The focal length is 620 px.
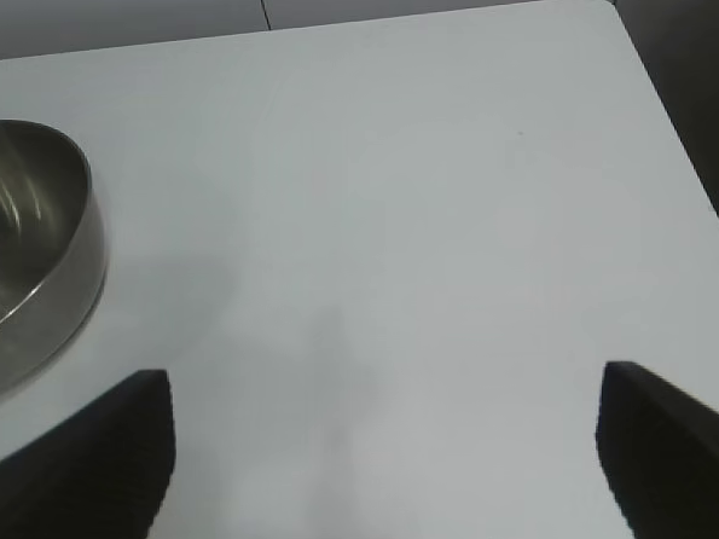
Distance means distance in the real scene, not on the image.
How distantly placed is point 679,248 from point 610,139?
11.3cm

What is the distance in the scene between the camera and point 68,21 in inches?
26.04

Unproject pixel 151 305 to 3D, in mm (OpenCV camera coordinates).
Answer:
(-132, 22, 399)

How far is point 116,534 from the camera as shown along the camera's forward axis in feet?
0.33

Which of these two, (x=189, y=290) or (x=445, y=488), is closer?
(x=445, y=488)

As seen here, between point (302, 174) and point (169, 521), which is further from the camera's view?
point (302, 174)

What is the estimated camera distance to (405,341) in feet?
1.20

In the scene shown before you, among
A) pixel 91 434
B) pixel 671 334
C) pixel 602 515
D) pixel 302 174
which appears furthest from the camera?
pixel 302 174

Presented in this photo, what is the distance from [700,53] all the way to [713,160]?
140 millimetres

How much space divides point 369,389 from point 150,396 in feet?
0.80

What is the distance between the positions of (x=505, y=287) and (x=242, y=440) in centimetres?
17.9

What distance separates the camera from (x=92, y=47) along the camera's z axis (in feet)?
2.25

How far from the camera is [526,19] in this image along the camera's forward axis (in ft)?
1.93

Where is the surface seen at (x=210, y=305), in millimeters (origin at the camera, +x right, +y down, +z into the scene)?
(-94, 22, 395)

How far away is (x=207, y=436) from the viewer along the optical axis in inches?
13.27

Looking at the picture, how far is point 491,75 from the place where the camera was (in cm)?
53.3

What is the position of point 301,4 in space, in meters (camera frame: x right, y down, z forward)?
(-0.061, -0.278, 0.647)

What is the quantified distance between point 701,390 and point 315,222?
25.6 centimetres

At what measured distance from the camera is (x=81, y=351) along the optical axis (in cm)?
38.1

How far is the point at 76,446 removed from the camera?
3.58 inches

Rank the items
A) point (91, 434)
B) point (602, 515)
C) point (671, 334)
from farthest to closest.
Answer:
point (671, 334), point (602, 515), point (91, 434)

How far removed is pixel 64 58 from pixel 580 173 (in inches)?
19.53

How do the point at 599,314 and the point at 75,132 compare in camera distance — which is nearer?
the point at 599,314
